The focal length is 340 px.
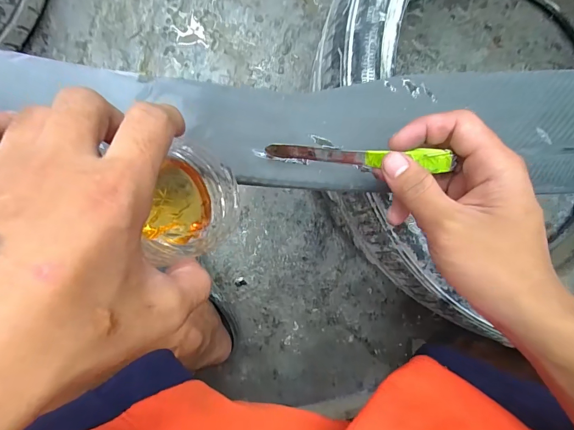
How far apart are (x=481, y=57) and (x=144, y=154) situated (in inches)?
25.60

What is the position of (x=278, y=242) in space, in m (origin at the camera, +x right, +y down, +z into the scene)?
(-0.011, 0.048, 0.589)

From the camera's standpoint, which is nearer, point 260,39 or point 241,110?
point 241,110

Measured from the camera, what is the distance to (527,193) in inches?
6.94

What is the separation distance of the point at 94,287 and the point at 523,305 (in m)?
0.202

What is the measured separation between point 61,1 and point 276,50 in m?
0.330

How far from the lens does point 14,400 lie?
0.392 feet

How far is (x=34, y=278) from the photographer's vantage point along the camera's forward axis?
4.86 inches

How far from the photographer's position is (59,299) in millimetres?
126

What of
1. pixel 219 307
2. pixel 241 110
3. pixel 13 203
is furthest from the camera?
pixel 219 307

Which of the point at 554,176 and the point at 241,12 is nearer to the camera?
the point at 554,176

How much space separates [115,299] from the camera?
14.3cm

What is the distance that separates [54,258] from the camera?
127 mm

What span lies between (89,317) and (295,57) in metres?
0.542

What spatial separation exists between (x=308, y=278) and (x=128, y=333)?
461 millimetres

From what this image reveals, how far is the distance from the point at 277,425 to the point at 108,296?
26.6 centimetres

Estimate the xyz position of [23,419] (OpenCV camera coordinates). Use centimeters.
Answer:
(-8.6, 6.8, 12.3)

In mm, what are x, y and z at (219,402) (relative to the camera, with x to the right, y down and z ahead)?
(-65, 187, 347)

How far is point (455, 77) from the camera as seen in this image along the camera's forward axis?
27.3 centimetres

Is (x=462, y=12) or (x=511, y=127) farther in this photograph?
(x=462, y=12)

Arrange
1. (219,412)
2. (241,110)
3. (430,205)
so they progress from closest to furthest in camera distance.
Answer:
(430,205) < (241,110) < (219,412)

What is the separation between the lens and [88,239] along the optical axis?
13.2 centimetres

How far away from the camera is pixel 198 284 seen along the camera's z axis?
0.192 m
